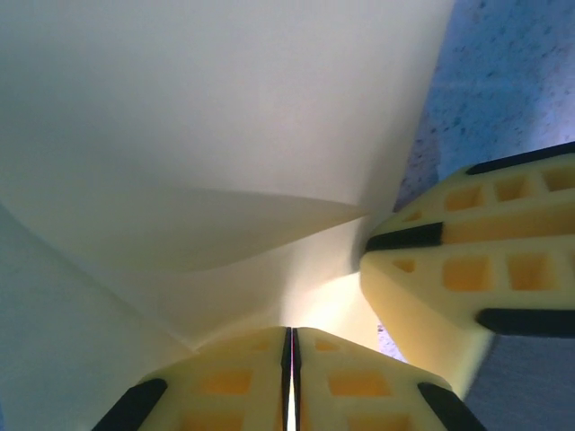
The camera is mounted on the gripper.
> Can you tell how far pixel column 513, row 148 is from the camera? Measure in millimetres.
Around 136 millimetres.
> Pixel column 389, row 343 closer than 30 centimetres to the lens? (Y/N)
Y.
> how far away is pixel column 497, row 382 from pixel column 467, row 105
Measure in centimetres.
The distance is about 8.0 centimetres.
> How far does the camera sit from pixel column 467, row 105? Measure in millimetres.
Depth: 109 millimetres.
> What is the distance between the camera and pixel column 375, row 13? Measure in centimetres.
Depth: 7.8 centimetres.
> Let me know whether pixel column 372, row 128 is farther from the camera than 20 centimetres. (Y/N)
N.
